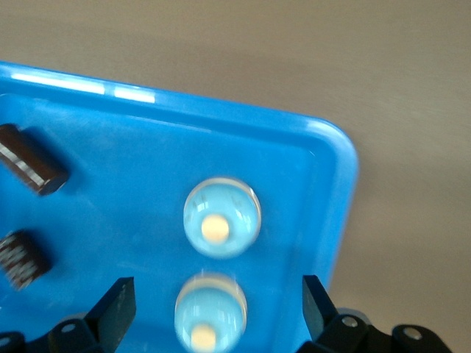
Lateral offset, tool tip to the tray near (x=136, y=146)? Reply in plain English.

Centering the tool tip on the tray near (x=136, y=146) calls for a sideways translation of 75 millimetres to the left.

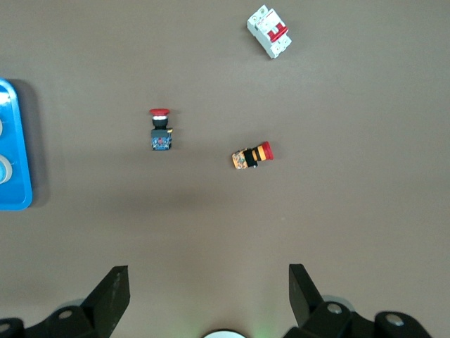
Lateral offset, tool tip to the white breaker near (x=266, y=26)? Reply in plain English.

Centering the tool tip on the white breaker near (x=266, y=26) calls for a sideways translation of 78 millimetres to the right.

